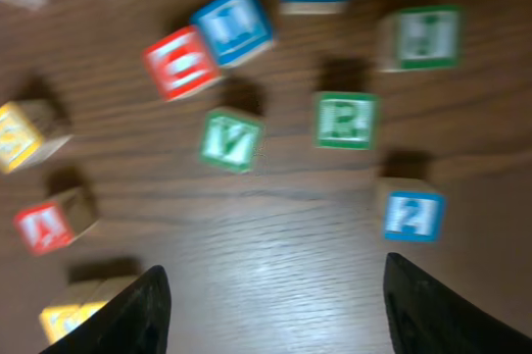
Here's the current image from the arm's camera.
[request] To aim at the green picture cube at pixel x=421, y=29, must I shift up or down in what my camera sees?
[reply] For pointing at the green picture cube at pixel x=421, y=29, the required shift in the wrist image is up.
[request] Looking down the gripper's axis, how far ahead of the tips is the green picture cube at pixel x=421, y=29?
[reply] In the gripper's forward direction, the gap from the tips to the green picture cube at pixel x=421, y=29 measures 4.3 in.
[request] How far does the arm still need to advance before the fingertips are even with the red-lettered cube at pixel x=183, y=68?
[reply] Ignoring sideways offset, the red-lettered cube at pixel x=183, y=68 is ahead of the fingertips along the gripper's pointing direction by 4.4 in.
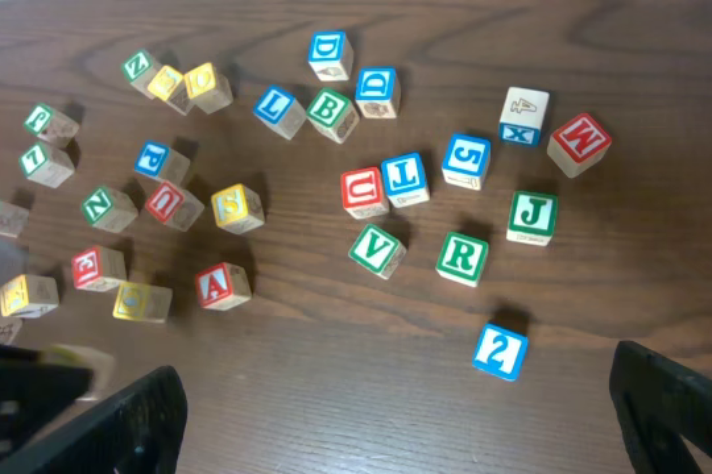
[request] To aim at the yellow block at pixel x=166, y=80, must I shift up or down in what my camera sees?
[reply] For pointing at the yellow block at pixel x=166, y=80, the required shift in the wrist image is up.
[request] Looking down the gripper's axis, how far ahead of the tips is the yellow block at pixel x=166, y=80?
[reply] In the gripper's forward direction, the gap from the tips to the yellow block at pixel x=166, y=80 measures 14.0 in.
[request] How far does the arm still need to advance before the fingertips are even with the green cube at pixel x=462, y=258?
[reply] Ignoring sideways offset, the green cube at pixel x=462, y=258 is ahead of the fingertips along the gripper's pointing direction by 7.7 in.
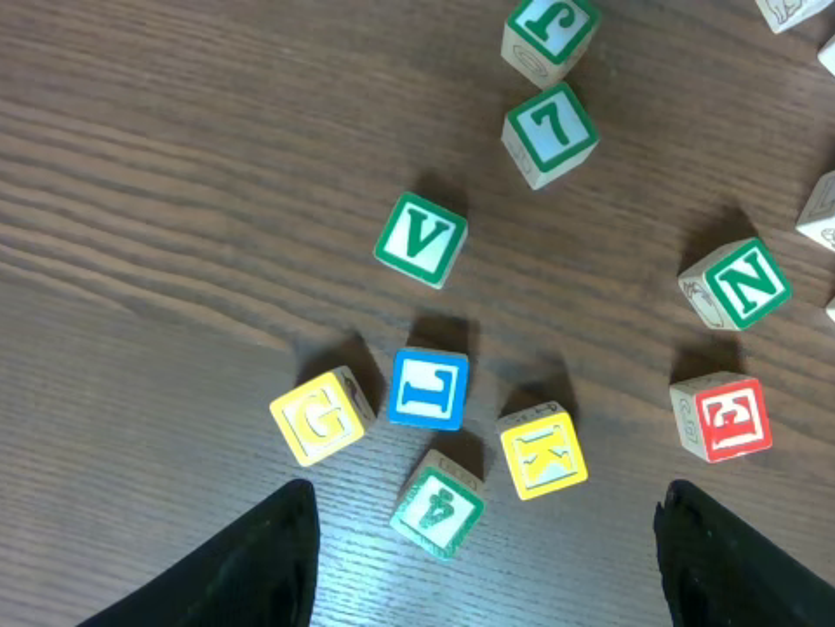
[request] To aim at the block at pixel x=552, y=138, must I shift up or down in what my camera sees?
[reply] For pointing at the block at pixel x=552, y=138, the required shift in the wrist image is up.
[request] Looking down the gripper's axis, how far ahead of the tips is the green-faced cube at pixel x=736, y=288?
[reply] In the gripper's forward direction, the gap from the tips to the green-faced cube at pixel x=736, y=288 measures 5.8 in.
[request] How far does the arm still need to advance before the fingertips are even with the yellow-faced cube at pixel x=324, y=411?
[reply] Ignoring sideways offset, the yellow-faced cube at pixel x=324, y=411 is ahead of the fingertips along the gripper's pointing direction by 4.7 in.
